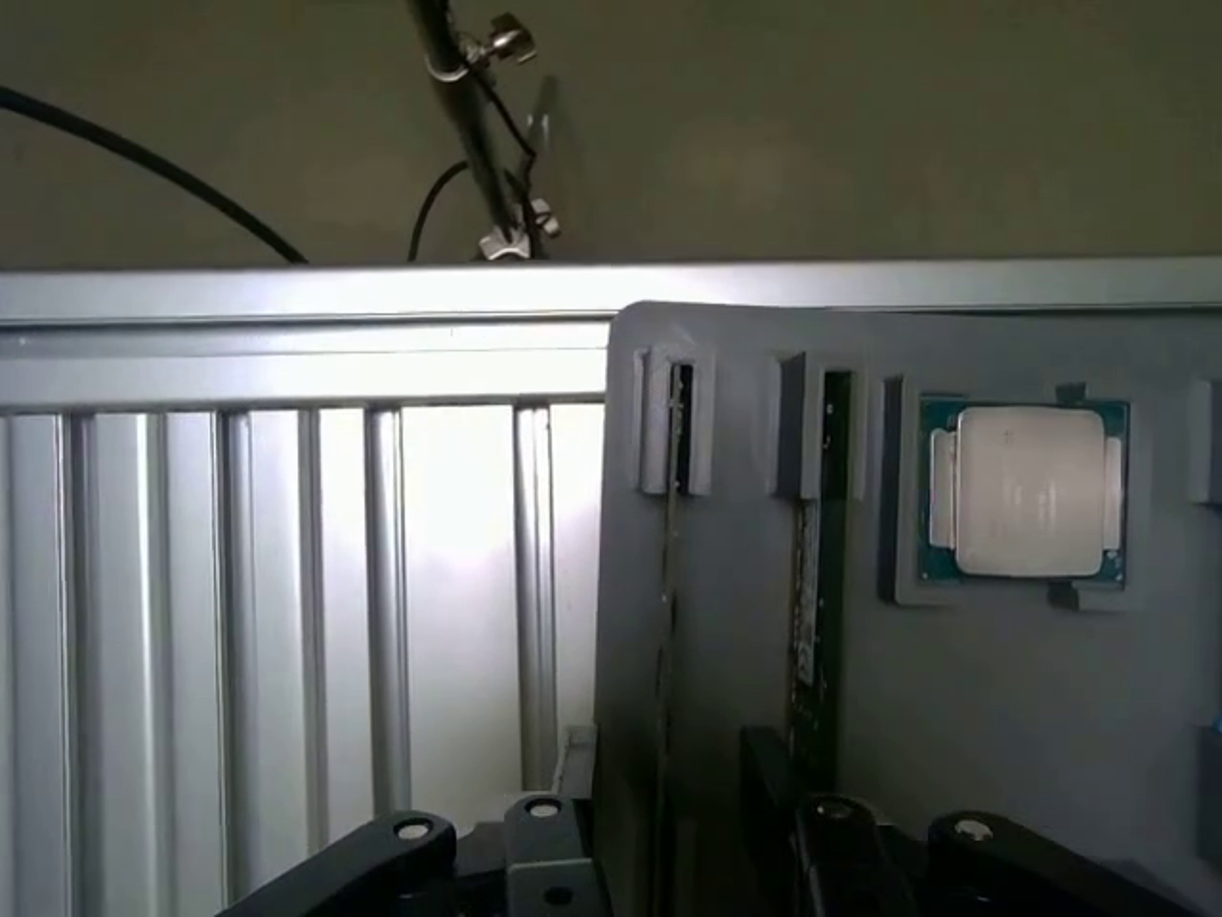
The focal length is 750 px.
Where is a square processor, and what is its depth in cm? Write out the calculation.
Pixel: (1024, 478)
Endpoints: (923, 488), (1124, 491)
Apparent span = √((1124 − 923)² + (491 − 488)²) = 201 px
Actual span ≈ 5.1 cm
Distance from the camera = focal length × actual span / apparent span = 750 × 5.1 / 201 = 19.0 cm
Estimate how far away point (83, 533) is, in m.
0.199
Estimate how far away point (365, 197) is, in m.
1.036
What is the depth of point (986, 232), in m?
1.054
